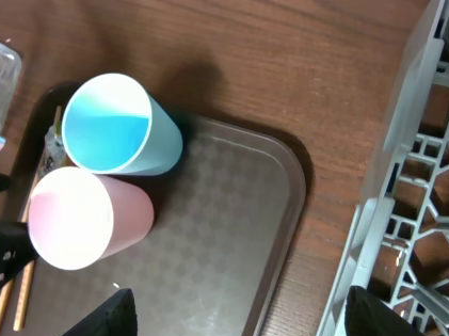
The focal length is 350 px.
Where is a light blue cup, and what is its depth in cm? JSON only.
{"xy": [123, 140], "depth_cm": 30.3}
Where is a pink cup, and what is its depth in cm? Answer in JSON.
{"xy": [92, 214], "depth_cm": 26.7}
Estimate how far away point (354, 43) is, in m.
0.305
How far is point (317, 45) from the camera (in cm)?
31.3
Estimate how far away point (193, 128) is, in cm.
33.1
